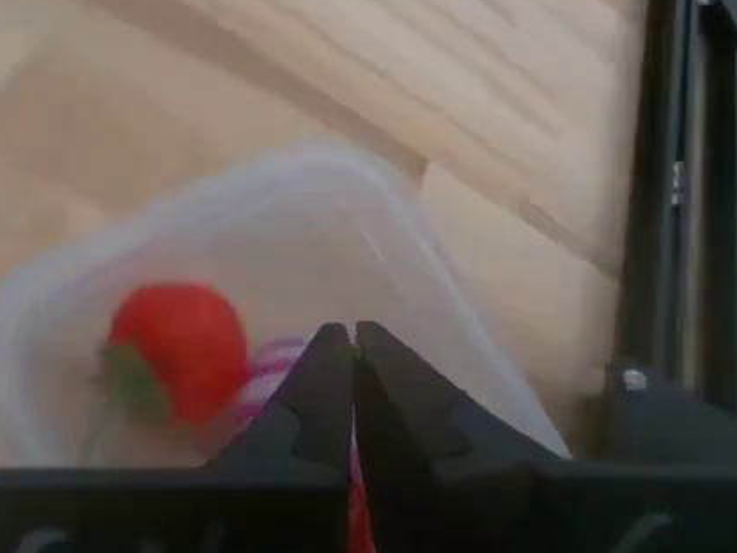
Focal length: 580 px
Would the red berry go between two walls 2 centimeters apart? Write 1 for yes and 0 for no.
0
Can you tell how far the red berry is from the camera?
15.5 centimeters.
